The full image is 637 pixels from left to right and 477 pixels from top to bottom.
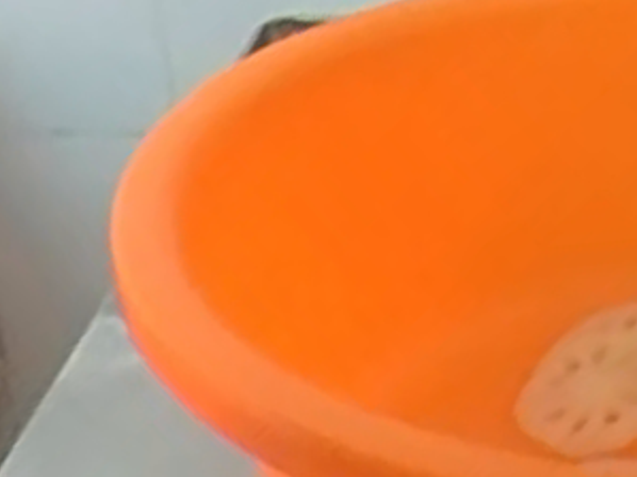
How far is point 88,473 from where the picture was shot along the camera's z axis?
117.3 centimetres

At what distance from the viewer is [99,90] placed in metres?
1.17

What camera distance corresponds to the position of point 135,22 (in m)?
1.15

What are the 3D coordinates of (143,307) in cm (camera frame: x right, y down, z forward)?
(-5.3, 2.1, 45.4)

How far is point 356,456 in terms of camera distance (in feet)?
1.24

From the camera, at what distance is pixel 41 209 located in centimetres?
121.6

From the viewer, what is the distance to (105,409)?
1.17m

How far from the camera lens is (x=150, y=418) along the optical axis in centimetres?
115.4

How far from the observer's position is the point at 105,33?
45.63 inches

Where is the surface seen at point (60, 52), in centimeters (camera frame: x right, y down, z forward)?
(-20.1, -14.7, 117.3)

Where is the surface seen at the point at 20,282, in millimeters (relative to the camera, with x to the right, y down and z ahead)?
(-246, 36, 1238)

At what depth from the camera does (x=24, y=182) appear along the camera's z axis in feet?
3.98
